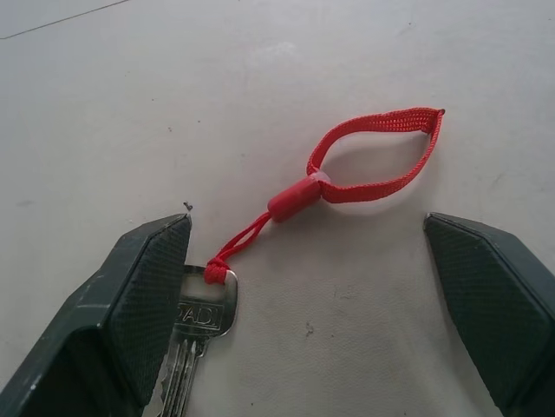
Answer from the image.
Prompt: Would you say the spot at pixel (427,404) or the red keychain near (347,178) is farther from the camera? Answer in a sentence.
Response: Between the spot at pixel (427,404) and the red keychain near (347,178), the object deeper in the scene is the red keychain near (347,178).

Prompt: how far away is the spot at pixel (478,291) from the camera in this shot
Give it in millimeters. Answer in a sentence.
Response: From where the picture was taken, the spot at pixel (478,291) is about 74 mm away.

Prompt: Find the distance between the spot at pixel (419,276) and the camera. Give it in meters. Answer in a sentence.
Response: Looking through the camera, the spot at pixel (419,276) is about 0.099 m away.

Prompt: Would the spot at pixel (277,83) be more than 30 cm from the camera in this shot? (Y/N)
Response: N

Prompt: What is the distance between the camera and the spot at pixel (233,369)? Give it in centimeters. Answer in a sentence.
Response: The camera is separated from the spot at pixel (233,369) by 9.3 cm.

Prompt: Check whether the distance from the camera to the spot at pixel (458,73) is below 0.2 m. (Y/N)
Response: Y

